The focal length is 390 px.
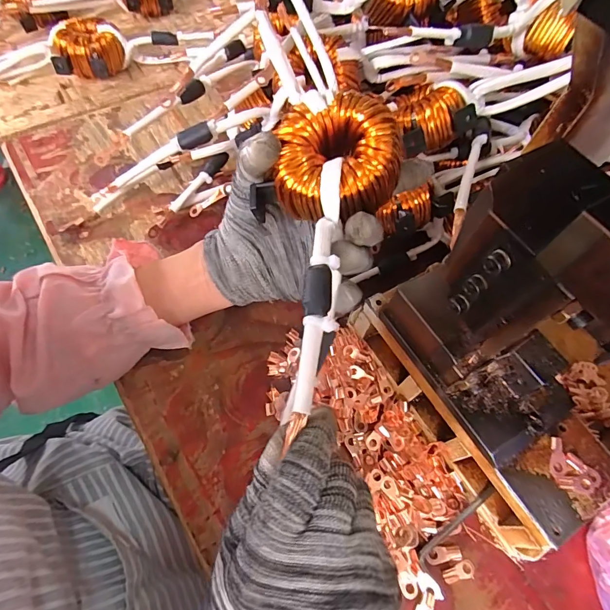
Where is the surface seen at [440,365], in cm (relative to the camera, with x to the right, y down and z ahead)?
(9.7, 4.3, 27.9)

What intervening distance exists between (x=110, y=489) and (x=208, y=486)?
131mm

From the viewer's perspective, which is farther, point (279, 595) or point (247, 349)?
point (247, 349)

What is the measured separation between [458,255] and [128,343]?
24.7 cm

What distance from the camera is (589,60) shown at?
0.600ft

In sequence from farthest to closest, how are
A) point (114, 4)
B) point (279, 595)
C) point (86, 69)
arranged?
point (114, 4) > point (86, 69) > point (279, 595)

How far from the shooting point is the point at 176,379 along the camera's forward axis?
0.336m

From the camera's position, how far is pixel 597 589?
28.9 cm

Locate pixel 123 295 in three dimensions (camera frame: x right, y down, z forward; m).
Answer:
(-0.132, -0.007, 0.280)

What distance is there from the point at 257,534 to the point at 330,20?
0.442m

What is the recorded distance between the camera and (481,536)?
0.996 ft

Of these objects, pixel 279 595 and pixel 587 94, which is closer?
pixel 279 595

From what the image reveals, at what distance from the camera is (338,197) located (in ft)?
0.741

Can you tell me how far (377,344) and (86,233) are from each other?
31.5cm

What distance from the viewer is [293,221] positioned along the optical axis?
0.906 ft

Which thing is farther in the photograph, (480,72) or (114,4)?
(114,4)

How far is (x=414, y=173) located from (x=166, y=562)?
0.391 metres

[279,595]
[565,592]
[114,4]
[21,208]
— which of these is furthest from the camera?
[21,208]

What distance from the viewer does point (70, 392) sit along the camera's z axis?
1.009 ft

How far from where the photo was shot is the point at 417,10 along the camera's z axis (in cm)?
36.4

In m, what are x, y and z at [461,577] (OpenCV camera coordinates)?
(0.115, 0.201, 0.286)

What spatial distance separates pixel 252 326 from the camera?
14.57 inches

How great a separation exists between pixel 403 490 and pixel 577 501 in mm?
115
